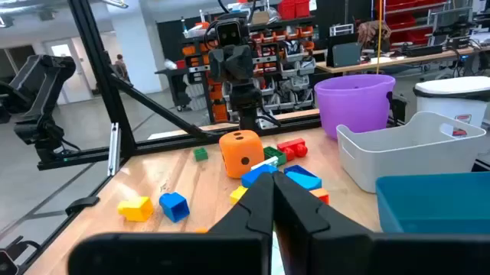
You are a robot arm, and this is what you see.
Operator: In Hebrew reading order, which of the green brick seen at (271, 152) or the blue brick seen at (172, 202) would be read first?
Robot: the green brick
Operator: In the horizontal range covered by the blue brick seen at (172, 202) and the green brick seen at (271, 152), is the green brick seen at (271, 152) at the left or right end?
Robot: right
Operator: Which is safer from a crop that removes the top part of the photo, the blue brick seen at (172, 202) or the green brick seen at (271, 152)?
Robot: the blue brick
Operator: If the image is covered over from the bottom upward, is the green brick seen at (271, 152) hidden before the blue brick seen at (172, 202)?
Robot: no
